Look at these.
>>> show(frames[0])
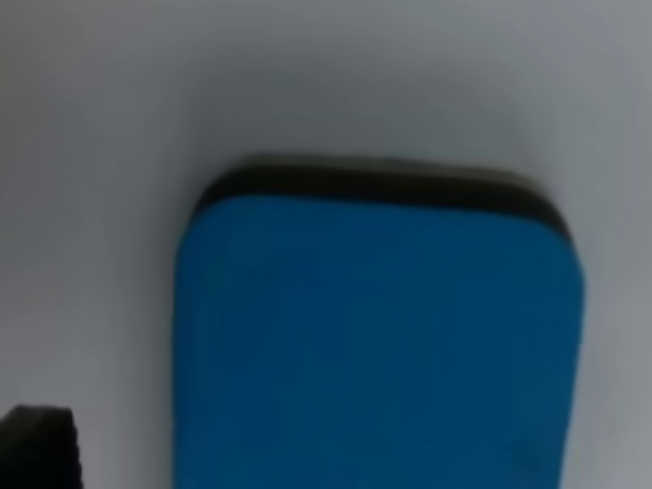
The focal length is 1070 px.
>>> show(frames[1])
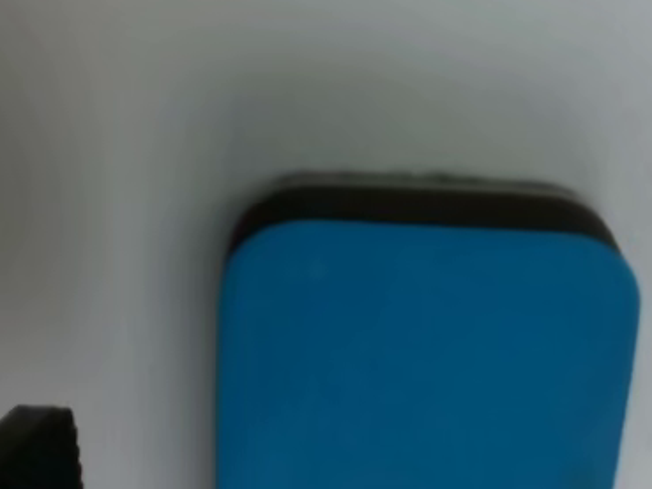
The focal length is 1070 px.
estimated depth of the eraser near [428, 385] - 0.123 m
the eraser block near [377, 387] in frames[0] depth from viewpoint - 0.133 m
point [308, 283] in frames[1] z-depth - 0.117 m
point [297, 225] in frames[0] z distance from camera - 0.125 m
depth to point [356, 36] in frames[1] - 0.117 m
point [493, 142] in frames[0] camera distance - 0.133 m
